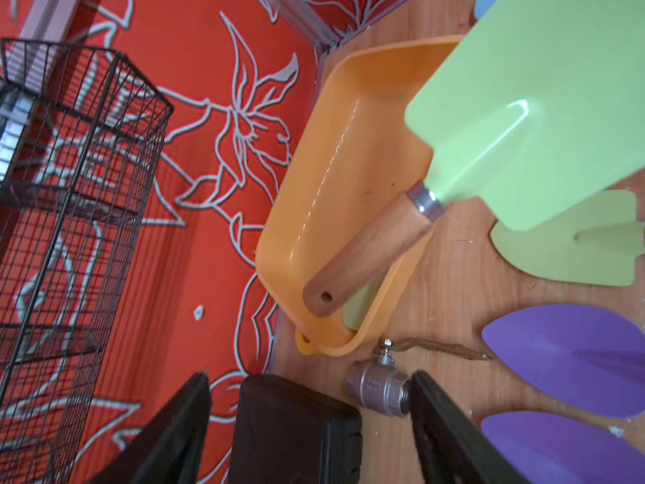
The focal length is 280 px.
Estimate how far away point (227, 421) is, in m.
0.436
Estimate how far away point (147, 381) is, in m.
0.381
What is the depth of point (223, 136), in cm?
47.9
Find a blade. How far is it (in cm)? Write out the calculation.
Pixel: (576, 350)
Endpoints: (562, 401), (605, 309)
Span in the image = sqrt((605 - 562)^2 + (401 - 309)^2) = 102 px
Real span ≈ 7.2 cm
Depth = focal length * real span / span in the image = 280 * 7.2 / 102 = 19.8 cm
